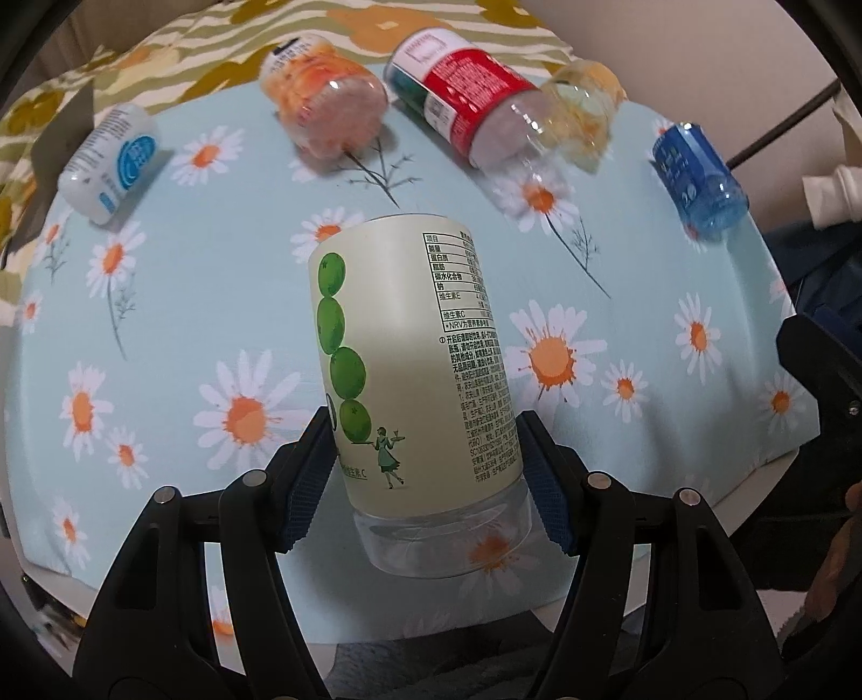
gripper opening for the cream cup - 2.1 inches.
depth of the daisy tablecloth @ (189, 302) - 5.7 inches.
